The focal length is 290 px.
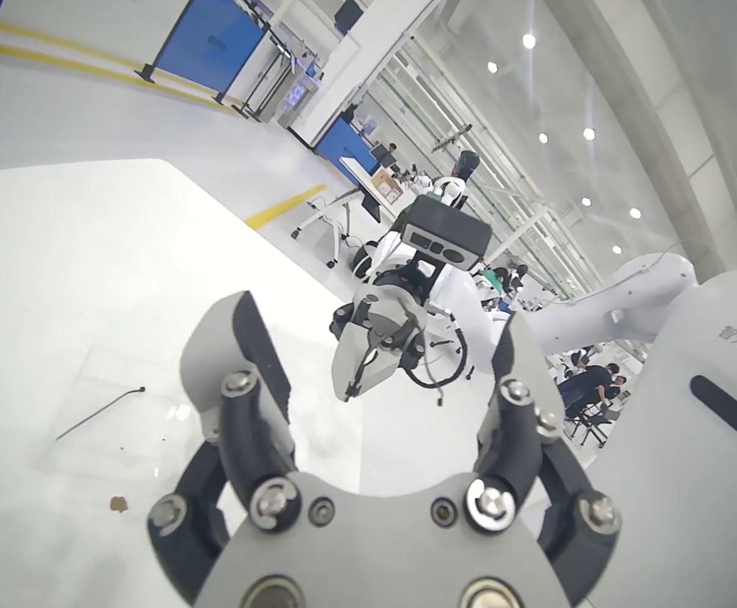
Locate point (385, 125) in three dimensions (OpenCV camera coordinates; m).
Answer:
(0.304, -3.337, 5.415)

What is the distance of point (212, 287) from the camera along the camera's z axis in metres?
0.472

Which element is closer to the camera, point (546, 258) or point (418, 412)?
point (418, 412)

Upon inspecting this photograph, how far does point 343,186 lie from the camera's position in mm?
5058

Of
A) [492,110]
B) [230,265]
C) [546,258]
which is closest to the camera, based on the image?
[230,265]

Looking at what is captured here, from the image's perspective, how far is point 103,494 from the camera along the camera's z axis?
220 millimetres

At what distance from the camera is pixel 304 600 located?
0.046 m

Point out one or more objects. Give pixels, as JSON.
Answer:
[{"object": "flat tie", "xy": [98, 411]}]

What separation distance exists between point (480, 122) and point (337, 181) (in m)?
2.744

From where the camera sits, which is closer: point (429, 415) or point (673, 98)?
point (429, 415)

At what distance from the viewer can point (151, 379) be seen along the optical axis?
1.013 feet

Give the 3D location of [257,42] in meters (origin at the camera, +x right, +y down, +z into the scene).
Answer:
(-1.363, -3.186, 3.466)

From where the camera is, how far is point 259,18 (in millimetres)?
3189

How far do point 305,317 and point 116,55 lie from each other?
327.4 centimetres

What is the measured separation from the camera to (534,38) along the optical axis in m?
3.737

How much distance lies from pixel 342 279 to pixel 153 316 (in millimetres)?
2394

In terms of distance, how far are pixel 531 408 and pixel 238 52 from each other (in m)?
4.727

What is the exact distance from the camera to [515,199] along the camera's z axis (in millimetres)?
5476
